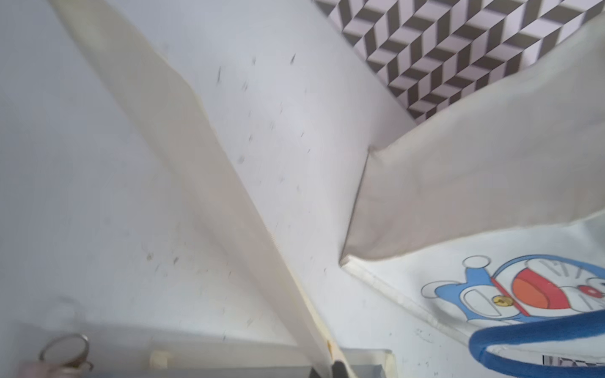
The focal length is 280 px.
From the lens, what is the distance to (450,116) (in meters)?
0.29

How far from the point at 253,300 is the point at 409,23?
373 millimetres

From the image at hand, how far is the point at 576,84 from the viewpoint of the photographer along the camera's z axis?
0.696 feet

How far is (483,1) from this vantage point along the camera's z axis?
0.35 meters

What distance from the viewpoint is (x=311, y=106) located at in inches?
13.18

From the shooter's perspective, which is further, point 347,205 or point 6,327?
point 347,205

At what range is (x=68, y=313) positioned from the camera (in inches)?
5.97

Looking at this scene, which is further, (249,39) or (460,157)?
(249,39)

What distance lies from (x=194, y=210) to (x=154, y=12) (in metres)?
0.16

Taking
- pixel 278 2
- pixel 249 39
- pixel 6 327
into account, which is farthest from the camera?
pixel 278 2

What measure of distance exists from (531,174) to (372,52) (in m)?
0.28

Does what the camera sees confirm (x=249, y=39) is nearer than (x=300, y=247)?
No

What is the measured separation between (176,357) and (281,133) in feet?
0.66

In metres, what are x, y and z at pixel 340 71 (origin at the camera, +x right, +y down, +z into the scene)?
(0.053, -0.148, 0.395)

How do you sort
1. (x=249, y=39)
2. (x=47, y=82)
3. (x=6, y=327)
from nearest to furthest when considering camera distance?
(x=6, y=327), (x=47, y=82), (x=249, y=39)

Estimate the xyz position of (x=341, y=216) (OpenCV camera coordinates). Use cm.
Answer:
(4.3, 3.0, 31.0)

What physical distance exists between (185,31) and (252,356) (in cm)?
26.0

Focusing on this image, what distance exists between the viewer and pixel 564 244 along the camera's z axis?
0.616 feet

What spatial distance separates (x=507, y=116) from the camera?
246 millimetres

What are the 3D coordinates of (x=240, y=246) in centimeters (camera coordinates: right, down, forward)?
(-4.9, 4.4, 22.5)

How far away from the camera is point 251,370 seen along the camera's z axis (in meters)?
0.20

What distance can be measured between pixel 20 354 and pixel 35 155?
0.326 ft

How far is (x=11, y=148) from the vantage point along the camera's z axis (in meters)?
0.16
